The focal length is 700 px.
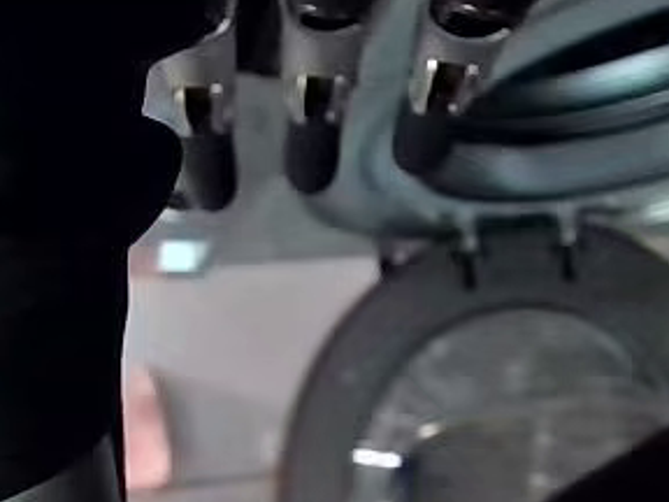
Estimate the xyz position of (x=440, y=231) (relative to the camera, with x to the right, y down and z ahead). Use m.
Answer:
(0.067, -0.012, 0.461)

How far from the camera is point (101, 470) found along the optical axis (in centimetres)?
8.3

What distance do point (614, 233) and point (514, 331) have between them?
0.099 metres

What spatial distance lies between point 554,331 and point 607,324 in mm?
42

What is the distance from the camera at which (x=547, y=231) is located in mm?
493

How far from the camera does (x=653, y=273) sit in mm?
528

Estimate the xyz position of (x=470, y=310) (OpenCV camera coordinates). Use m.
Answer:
(0.096, 0.043, 0.503)

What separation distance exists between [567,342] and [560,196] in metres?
0.119

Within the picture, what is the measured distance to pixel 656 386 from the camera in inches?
21.15

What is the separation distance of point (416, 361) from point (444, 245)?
0.288 ft

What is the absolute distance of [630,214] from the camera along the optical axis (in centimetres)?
49.3

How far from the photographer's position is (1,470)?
0.074 meters

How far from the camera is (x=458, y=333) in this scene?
1.652 feet

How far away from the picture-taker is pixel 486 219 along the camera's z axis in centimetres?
45.6

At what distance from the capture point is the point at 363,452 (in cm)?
50.6

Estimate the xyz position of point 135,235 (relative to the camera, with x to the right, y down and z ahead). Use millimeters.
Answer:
(-17, -1, 60)
